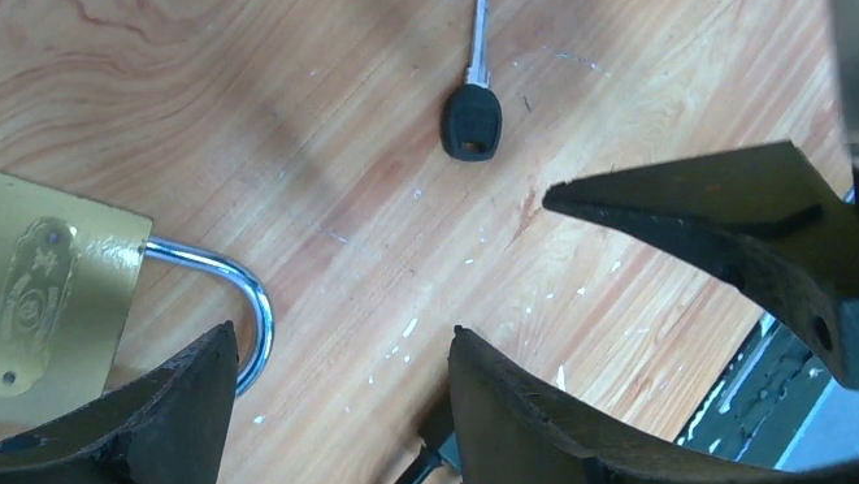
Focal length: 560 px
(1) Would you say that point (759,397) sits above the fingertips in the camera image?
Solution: No
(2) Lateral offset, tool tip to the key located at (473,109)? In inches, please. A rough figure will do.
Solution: Right by 2 in
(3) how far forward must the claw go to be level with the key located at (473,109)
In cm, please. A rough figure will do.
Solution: Around 10 cm
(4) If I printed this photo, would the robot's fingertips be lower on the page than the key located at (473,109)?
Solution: Yes
